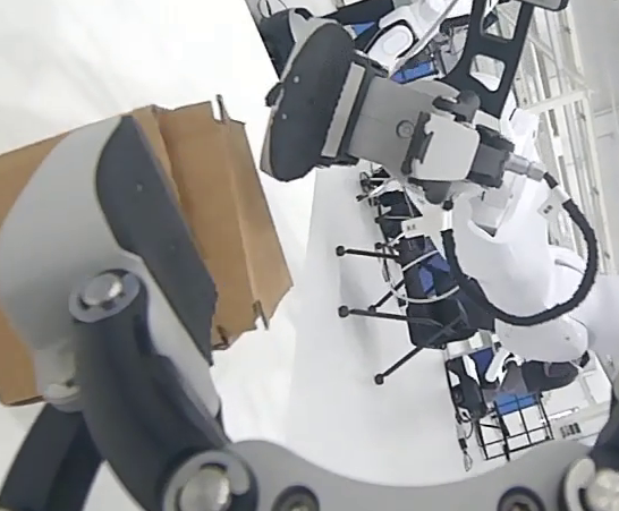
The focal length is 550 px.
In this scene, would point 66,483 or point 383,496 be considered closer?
point 383,496

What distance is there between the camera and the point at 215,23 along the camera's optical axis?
0.50 m

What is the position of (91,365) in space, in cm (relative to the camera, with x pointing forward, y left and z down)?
(7.6, 2.7, 1.3)

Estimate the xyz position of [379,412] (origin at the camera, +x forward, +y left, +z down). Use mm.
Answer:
(3228, -397, 866)

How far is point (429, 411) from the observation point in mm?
4444

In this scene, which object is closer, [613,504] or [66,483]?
[613,504]

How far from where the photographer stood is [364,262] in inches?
152.37

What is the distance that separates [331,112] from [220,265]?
0.07 metres

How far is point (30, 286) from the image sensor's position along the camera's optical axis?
8.6cm

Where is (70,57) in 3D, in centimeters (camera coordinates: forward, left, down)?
(28.7, 12.4, -10.2)

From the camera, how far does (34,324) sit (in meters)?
0.09

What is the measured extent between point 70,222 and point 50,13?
24.3cm

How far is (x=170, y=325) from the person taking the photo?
3.43 inches

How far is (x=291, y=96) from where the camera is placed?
0.18m

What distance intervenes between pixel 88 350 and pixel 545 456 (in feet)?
0.19

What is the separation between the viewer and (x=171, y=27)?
40.6 centimetres

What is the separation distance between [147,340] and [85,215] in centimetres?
2.2

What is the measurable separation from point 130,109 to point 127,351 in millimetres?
285

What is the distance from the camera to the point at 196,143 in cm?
20.4

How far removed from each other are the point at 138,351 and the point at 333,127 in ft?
0.53
